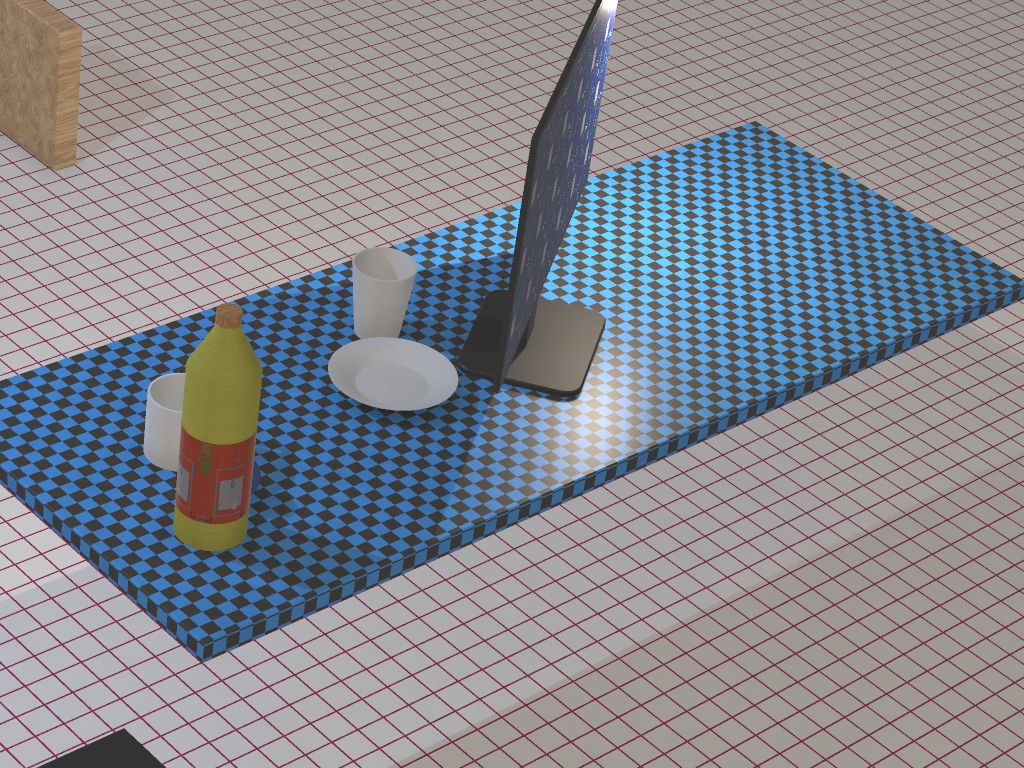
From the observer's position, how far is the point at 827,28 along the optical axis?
6.087m

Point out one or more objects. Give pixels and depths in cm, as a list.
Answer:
- cup (381, 291): 360.7 cm
- bottle (218, 436): 315.2 cm

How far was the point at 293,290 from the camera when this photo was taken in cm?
374.8

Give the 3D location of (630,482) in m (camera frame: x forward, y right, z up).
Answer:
(4.530, 0.196, -0.163)

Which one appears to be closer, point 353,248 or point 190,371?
point 190,371

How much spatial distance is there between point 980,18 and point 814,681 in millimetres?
2520

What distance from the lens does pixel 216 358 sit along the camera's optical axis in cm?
311.3

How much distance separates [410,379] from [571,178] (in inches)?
13.88

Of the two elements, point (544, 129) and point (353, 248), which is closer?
point (544, 129)

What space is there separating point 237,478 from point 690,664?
1.167 metres

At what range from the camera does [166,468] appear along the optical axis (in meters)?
3.365

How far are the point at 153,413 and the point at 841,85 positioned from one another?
2.850 meters

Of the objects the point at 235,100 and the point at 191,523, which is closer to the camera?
the point at 191,523

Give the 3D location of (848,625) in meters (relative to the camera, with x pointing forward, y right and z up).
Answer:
(4.285, 0.526, -0.378)

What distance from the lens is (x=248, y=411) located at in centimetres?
315.1

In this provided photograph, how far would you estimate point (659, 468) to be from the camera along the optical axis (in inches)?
180.10

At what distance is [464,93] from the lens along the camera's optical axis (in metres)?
5.600

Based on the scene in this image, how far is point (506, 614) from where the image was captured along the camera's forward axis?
4194 millimetres
